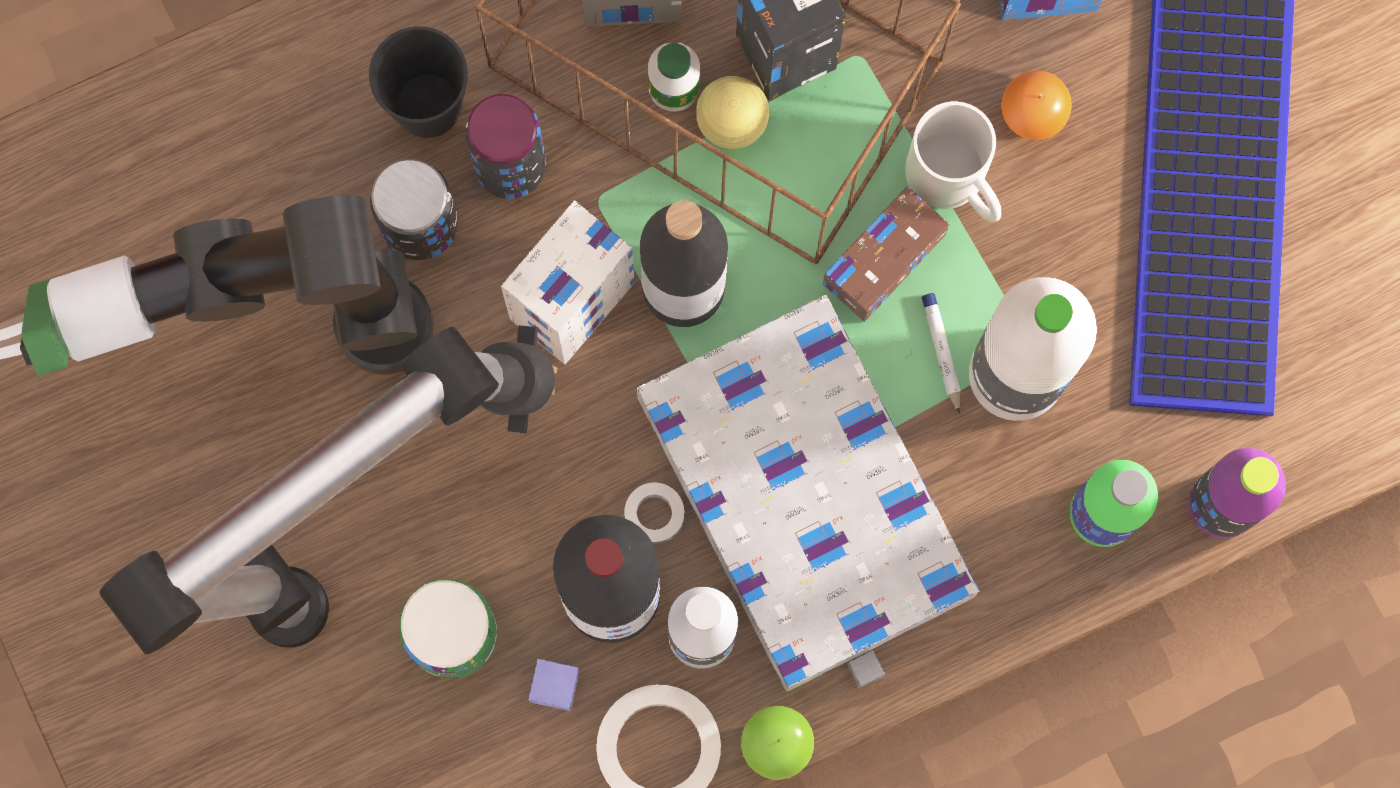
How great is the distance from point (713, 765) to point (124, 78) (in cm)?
83.4

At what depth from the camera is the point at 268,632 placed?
9.804 feet

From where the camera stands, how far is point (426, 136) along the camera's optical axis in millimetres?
3085

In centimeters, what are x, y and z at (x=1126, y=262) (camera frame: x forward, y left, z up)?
(308.1, -39.1, 12.1)

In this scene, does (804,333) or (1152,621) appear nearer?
(804,333)

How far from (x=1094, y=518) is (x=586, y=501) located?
0.462 m

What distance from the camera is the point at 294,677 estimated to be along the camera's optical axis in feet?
9.899

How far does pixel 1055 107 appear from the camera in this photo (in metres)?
3.047

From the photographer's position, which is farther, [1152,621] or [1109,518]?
[1152,621]

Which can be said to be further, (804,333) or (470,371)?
(804,333)

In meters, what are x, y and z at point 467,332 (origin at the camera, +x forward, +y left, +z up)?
(3.067, 0.212, 0.056)

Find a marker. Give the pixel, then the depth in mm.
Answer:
[942, 348], 3054 mm

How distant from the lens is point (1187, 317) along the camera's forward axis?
305.9 centimetres

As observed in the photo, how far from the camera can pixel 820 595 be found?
2.971 metres

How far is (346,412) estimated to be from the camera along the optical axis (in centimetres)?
305.5

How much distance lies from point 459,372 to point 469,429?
0.407m

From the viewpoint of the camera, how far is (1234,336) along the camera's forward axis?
3.054m

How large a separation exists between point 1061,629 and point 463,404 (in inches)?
26.41

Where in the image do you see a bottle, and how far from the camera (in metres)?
(683, 264), 2.854 metres
